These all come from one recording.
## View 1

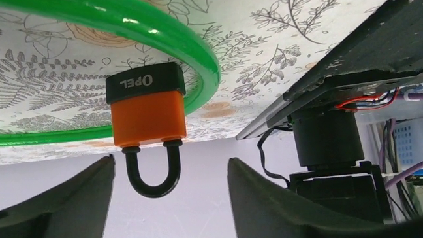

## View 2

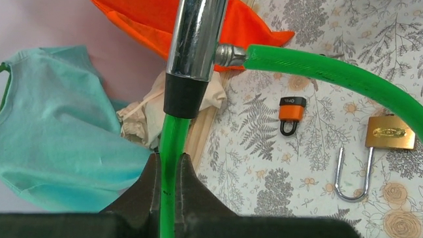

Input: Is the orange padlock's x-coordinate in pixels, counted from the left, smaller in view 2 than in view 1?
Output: No
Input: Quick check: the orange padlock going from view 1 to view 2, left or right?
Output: Right
